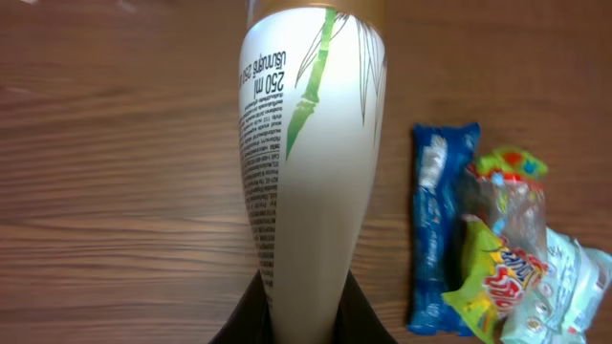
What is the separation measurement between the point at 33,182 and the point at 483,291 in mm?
398

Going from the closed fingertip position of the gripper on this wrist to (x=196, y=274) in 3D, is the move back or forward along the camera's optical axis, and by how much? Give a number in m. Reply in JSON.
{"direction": "forward", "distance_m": 0.185}

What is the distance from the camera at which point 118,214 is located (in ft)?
0.915

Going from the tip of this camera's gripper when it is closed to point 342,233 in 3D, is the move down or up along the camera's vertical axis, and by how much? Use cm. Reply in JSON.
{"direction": "up", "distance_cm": 2.1}

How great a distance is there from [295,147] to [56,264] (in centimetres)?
30.6

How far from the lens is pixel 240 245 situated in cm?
28.7

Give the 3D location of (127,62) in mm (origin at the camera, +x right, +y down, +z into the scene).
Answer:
(-169, -104, 296)

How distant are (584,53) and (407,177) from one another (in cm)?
26.0

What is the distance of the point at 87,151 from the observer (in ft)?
0.928

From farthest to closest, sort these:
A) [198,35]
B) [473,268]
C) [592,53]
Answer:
1. [592,53]
2. [198,35]
3. [473,268]

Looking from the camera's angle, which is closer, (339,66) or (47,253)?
(339,66)

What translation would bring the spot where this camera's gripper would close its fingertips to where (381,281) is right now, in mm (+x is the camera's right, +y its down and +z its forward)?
(75, 71, 202)

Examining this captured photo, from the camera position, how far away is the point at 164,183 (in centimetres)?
28.6

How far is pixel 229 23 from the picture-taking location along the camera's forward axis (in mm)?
312

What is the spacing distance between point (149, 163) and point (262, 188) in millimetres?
254

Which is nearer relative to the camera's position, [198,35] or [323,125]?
[323,125]

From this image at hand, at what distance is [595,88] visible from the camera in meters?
0.347

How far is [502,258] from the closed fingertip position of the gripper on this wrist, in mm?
200

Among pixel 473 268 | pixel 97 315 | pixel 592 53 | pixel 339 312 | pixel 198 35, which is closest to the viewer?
pixel 339 312

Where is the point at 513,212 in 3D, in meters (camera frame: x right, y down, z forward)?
(0.182, 0.036, 0.266)

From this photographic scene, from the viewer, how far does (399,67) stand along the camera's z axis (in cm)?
32.6

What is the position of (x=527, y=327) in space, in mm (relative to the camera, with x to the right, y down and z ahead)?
(199, 139, 273)

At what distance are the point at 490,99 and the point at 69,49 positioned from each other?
0.428m

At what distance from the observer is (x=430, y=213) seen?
27.9 cm

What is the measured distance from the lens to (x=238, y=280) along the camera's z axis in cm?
28.3

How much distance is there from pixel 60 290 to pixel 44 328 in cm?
3.2

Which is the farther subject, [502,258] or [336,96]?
[502,258]
